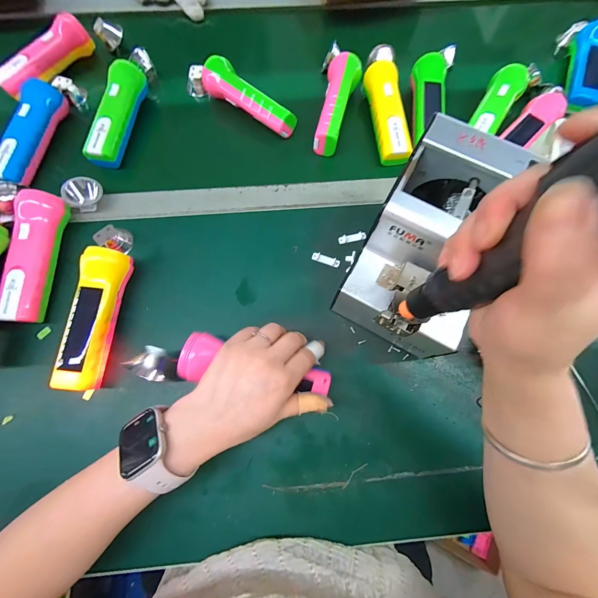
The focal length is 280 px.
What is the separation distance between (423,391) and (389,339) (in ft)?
0.229

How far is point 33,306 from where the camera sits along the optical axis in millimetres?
324

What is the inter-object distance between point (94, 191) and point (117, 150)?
0.229 feet

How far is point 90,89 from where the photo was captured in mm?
444

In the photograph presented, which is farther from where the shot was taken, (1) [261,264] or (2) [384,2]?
(2) [384,2]

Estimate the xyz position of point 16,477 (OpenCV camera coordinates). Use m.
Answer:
(-0.312, 0.198, 0.310)

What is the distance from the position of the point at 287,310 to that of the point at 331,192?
0.606 feet

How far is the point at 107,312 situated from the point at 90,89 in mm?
386

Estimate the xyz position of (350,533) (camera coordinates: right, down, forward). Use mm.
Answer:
(52, 238, 283)

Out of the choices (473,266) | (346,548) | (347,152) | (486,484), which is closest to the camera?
(473,266)

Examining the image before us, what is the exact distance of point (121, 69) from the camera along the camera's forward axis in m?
0.397

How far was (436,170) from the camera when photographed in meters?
0.266

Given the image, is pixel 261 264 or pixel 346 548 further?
pixel 261 264

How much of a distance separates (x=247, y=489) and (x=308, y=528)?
0.072 metres

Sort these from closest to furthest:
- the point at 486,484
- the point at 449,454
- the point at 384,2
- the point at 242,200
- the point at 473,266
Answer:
the point at 473,266 → the point at 486,484 → the point at 449,454 → the point at 242,200 → the point at 384,2

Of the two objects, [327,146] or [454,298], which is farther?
[327,146]

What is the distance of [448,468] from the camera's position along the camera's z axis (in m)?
0.302

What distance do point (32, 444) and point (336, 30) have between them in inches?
32.12

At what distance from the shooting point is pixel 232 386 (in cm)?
24.1

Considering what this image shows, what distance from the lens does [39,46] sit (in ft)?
1.340

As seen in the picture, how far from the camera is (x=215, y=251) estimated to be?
0.367 metres

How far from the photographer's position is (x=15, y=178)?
36.8 cm

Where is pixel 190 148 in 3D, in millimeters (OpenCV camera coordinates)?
(-253, -350, 652)
